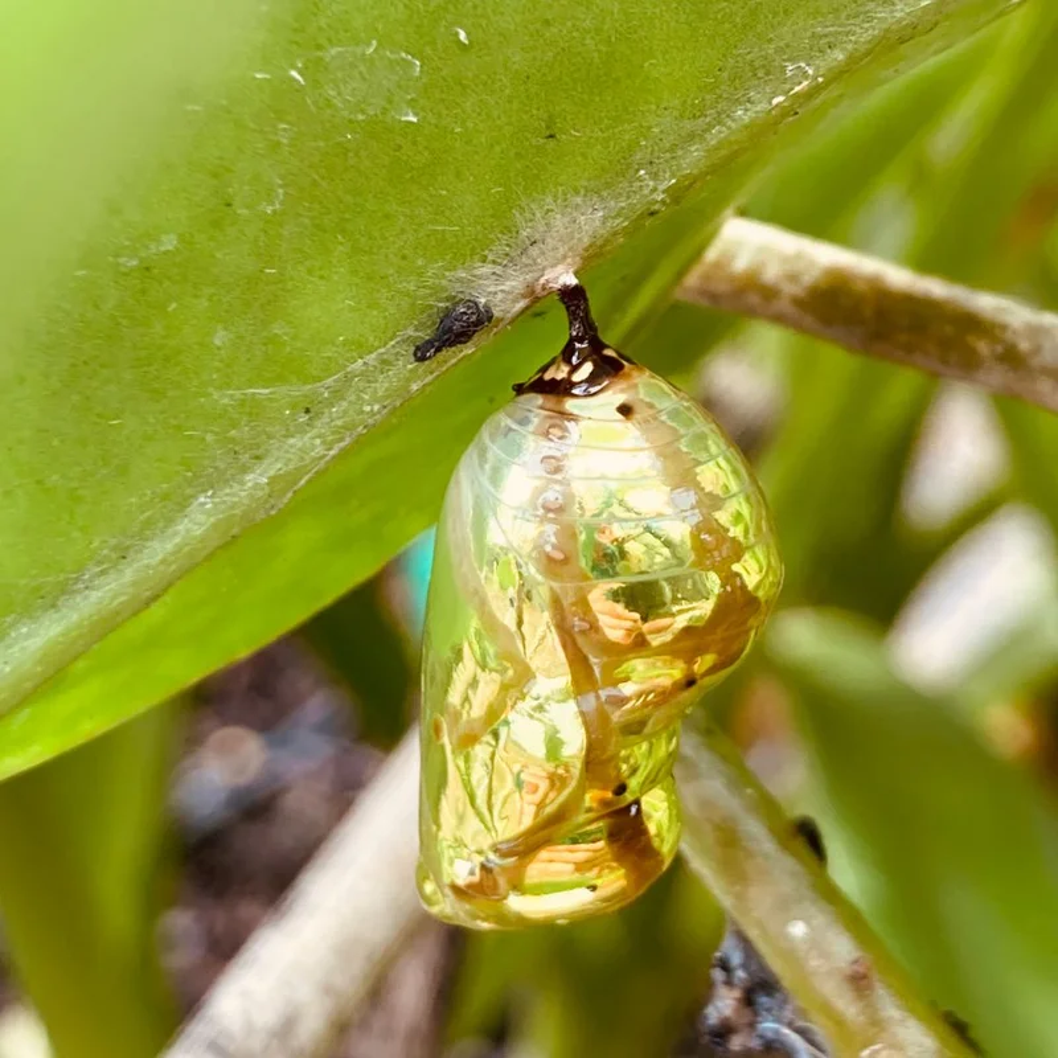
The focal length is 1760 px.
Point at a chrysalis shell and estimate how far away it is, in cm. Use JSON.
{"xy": [577, 636], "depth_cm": 5.5}
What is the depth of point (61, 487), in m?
0.04
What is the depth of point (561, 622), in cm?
5.5
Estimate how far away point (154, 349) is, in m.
0.04
